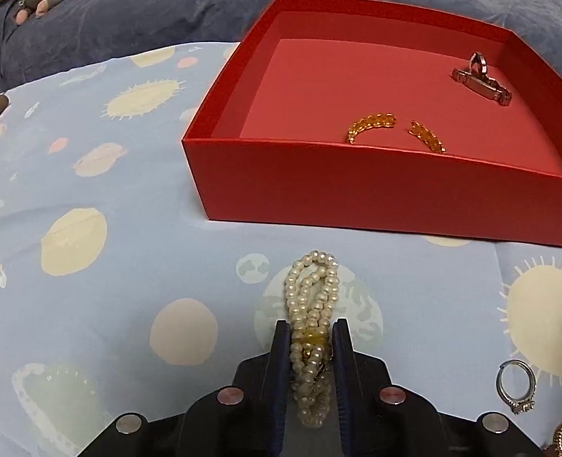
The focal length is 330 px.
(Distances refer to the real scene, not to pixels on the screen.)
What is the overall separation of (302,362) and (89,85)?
0.315 metres

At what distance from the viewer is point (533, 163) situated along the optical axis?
182mm

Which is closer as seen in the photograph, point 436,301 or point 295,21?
point 436,301

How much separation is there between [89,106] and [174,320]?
0.725 ft

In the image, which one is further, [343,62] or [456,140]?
[343,62]

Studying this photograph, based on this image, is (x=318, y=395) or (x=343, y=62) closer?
(x=318, y=395)

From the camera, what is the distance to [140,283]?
0.142m

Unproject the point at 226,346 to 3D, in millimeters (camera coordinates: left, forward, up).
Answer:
(22, 124, -45)

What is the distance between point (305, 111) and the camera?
21.5 cm

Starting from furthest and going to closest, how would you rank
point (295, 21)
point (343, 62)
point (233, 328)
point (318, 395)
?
point (295, 21) → point (343, 62) → point (233, 328) → point (318, 395)

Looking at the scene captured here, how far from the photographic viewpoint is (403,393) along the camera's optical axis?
0.070m

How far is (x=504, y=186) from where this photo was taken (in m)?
0.116

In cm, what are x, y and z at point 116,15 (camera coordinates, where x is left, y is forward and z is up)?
(40.5, 61.4, 51.0)

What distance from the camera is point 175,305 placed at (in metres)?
0.135

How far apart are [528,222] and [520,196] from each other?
0.023 meters

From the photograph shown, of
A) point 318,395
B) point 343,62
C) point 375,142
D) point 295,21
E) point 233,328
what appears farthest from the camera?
point 295,21

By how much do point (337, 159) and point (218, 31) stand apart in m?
0.683

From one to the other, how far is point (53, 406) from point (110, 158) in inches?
5.96

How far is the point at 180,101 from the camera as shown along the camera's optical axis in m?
0.232

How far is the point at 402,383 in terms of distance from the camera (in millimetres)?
111

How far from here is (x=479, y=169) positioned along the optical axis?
0.367 ft

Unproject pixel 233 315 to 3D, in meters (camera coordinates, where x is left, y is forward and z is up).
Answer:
(0.020, 0.132, -0.035)
